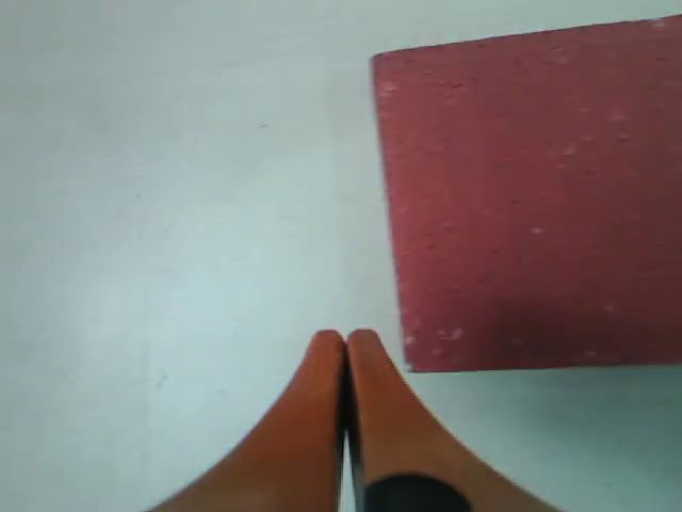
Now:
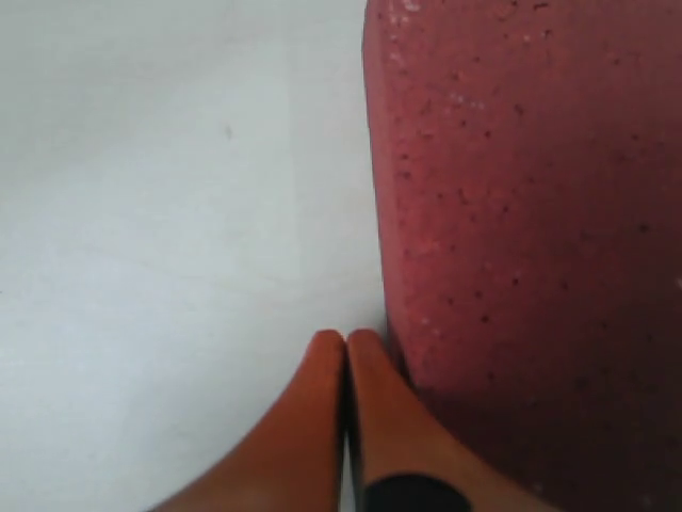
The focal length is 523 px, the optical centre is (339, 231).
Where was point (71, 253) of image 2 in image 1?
[309, 202]
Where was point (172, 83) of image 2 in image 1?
[366, 102]
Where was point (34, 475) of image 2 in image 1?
[290, 329]
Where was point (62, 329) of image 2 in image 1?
[305, 246]
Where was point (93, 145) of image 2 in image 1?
[320, 139]
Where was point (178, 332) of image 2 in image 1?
[372, 249]
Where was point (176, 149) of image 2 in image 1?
[369, 141]
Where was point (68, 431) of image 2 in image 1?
[309, 304]
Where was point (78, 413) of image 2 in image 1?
[315, 294]
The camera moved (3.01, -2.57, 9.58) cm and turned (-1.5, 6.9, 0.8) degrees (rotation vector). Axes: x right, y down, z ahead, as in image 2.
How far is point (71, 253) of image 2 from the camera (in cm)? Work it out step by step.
Same point in image 1: (309, 202)
Lens distortion: small
With the camera's turn undone = (309, 202) rotated by (1.5, -6.9, -0.8) degrees = (244, 189)
Shift in x = 244 - 71 = 173 px
Pixels from centre = 244 - 339 = -95 px
Depth = (focal length * move right - pixels from centre * move ahead) / shift = (523 * 3.01 - (-95) * 9.58) / 173 = (1574.23 - (-910.1)) / 173 = 2484.33 / 173 = 14.4 cm
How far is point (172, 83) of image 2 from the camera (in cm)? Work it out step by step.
Same point in image 1: (366, 102)
Lens distortion: small
With the camera's turn undone = (366, 102) rotated by (1.5, -6.9, -0.8) degrees = (301, 87)
Shift in x = 301 - 172 = 129 px
Pixels from centre = 301 - 339 = -38 px
Depth = (focal length * move right - pixels from centre * move ahead) / shift = (523 * 3.01 - (-38) * 9.58) / 129 = (1574.23 - (-364.04)) / 129 = 1938.27 / 129 = 15.0 cm
